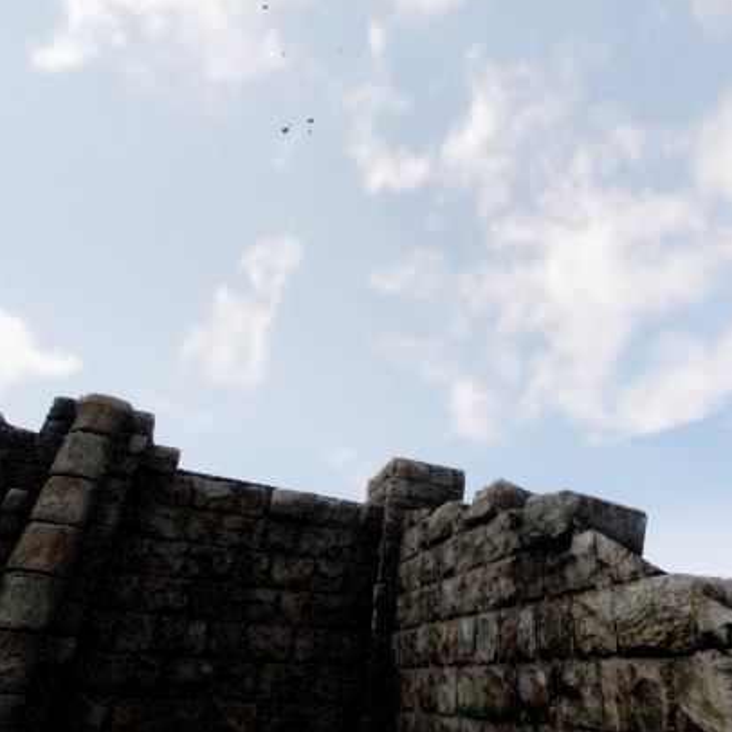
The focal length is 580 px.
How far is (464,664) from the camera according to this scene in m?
5.76

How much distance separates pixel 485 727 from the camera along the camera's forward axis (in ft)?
16.6

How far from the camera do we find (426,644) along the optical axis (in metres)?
6.78

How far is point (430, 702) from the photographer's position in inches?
247

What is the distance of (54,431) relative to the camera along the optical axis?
805 centimetres

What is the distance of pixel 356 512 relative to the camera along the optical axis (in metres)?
9.00

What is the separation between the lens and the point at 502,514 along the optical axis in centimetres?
587

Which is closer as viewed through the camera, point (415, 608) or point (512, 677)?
point (512, 677)

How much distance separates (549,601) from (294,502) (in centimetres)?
478

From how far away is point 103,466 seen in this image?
7912 millimetres

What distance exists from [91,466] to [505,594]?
553 cm

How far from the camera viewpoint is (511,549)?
551 centimetres

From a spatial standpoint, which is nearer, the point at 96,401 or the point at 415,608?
the point at 415,608

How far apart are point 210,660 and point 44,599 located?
7.06ft

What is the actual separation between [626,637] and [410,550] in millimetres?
4672

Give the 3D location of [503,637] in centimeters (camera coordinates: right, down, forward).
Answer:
(130, 254, 519)

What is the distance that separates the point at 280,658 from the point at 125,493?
3.07 metres

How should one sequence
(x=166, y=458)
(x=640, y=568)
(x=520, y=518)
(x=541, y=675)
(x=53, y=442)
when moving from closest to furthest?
(x=640, y=568)
(x=541, y=675)
(x=520, y=518)
(x=53, y=442)
(x=166, y=458)

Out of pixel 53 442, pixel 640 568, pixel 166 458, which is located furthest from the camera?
pixel 166 458

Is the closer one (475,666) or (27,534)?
(475,666)

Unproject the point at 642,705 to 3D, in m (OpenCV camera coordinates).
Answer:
(1.77, 2.18, 3.49)

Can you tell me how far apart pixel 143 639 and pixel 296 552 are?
223 centimetres

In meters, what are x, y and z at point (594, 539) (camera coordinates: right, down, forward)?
(1.80, 1.38, 4.37)
